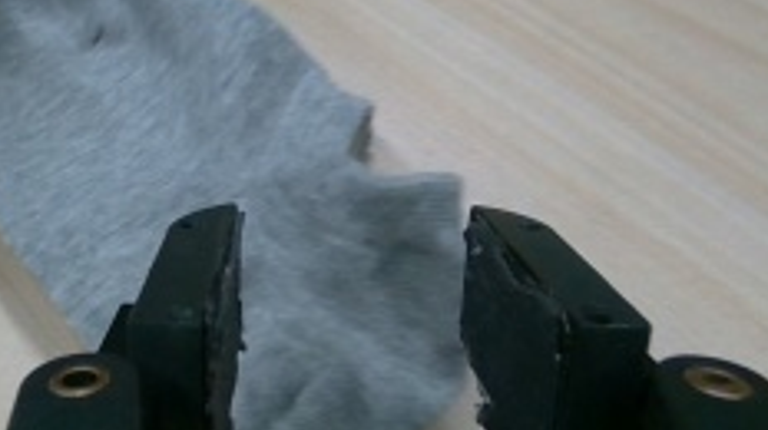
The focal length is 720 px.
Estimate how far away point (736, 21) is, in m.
0.19
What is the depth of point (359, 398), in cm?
12.8
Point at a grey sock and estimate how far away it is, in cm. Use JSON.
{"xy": [77, 160], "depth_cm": 17.5}
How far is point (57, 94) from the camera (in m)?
0.18
